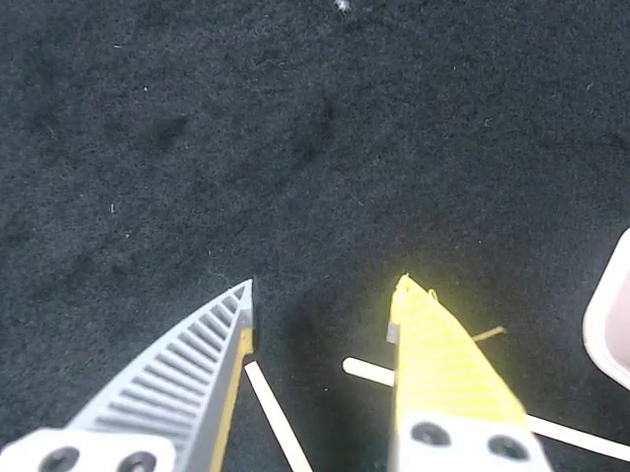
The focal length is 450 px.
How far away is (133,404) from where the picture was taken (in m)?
0.081

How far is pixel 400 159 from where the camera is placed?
18.2 centimetres

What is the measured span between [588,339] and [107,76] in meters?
0.213

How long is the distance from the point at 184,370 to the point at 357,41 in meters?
0.153

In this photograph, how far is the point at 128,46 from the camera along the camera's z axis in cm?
17.3

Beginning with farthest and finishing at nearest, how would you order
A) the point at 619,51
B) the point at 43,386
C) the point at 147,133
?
the point at 619,51, the point at 147,133, the point at 43,386

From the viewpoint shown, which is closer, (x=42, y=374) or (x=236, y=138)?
(x=42, y=374)

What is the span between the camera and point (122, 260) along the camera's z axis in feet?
0.520

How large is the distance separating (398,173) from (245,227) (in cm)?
6.5

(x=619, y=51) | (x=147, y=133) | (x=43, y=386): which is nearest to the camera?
(x=43, y=386)

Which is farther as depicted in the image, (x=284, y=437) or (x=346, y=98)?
(x=346, y=98)

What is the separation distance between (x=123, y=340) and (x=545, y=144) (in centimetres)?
18.7

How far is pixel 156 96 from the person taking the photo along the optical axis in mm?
171

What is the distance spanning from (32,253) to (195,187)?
0.059 metres

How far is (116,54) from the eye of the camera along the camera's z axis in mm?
172

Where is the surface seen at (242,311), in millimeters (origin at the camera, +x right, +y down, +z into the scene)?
(-15, 21, 113)

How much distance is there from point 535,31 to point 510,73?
2.6 centimetres

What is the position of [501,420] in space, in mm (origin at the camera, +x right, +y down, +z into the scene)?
(36, 35, 82)

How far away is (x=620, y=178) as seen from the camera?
0.197m

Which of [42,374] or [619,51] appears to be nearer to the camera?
[42,374]

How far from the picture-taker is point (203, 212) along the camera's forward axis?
166 mm

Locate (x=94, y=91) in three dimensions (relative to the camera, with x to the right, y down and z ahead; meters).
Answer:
(-0.078, -0.051, 0.168)

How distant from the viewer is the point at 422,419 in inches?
3.12
